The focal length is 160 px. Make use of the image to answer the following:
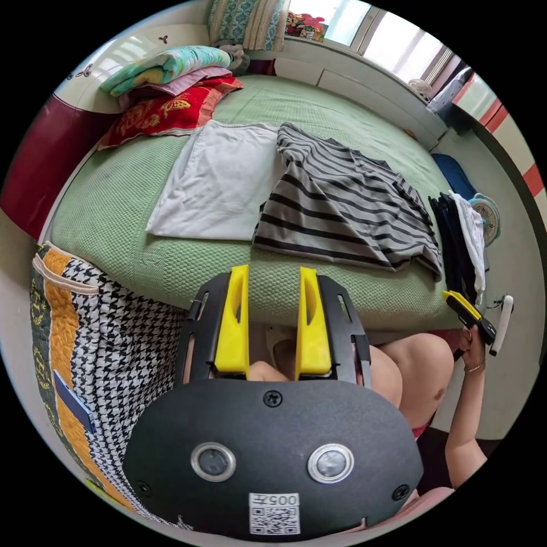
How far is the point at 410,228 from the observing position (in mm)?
381

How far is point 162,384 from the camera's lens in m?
0.43

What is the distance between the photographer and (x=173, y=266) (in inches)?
10.50

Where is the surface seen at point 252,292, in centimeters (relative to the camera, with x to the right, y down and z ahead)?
(-4.2, 2.6, 27.8)

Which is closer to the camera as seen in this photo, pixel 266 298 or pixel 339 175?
pixel 266 298

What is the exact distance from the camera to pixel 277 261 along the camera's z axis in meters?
0.30

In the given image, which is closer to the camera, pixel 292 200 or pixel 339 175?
pixel 292 200

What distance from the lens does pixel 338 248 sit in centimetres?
31.7

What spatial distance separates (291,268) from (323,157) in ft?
1.19

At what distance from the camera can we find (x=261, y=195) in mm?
313

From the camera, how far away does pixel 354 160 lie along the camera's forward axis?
401mm

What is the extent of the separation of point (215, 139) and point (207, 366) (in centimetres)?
52.3

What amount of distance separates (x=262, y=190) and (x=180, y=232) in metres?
0.19

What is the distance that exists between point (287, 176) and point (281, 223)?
9.1 centimetres

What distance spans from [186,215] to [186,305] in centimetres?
18.2

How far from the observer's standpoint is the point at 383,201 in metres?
0.38

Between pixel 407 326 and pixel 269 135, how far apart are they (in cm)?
67.8

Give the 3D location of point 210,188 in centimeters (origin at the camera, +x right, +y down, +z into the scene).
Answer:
(-14.2, -19.4, 29.9)

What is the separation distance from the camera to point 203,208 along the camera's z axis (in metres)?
0.29

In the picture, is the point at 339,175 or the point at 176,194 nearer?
the point at 176,194

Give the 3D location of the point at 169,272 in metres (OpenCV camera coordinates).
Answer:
(-0.203, -0.010, 0.266)
